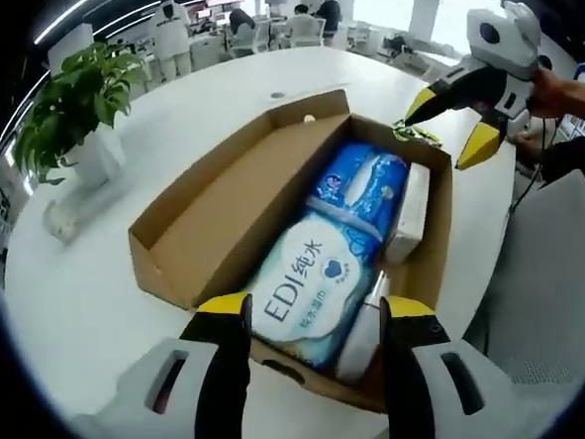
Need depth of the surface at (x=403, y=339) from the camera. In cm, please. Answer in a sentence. The depth of the surface at (x=403, y=339) is 6.2 centimeters.
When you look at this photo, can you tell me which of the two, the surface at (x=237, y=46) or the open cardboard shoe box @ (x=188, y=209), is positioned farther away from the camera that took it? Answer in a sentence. Between the surface at (x=237, y=46) and the open cardboard shoe box @ (x=188, y=209), the one lying at greater depth is the surface at (x=237, y=46).
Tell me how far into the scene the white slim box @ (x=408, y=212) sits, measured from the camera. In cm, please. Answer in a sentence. The distance from the camera to the white slim box @ (x=408, y=212) is 19.4 centimeters.
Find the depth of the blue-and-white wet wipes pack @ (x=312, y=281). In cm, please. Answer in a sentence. The camera sees the blue-and-white wet wipes pack @ (x=312, y=281) at a depth of 16.3 centimeters.
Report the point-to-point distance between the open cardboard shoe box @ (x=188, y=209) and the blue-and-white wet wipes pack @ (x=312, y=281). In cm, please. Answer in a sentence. The vector from the open cardboard shoe box @ (x=188, y=209) to the blue-and-white wet wipes pack @ (x=312, y=281) has a length of 18.6 centimeters.
